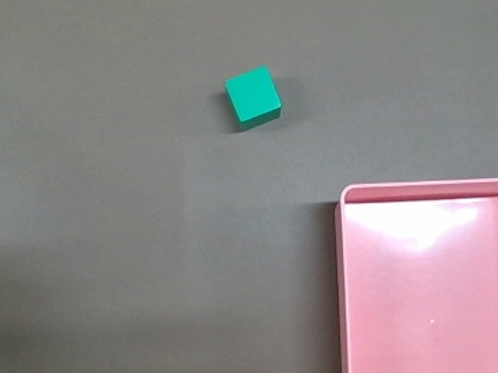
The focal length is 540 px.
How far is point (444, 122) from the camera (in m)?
0.635
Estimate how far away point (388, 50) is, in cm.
63.1
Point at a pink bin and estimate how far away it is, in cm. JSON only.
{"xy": [458, 271], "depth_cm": 64.3}
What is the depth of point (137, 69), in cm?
63.0
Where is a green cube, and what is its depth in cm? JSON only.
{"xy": [252, 94], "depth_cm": 58.7}
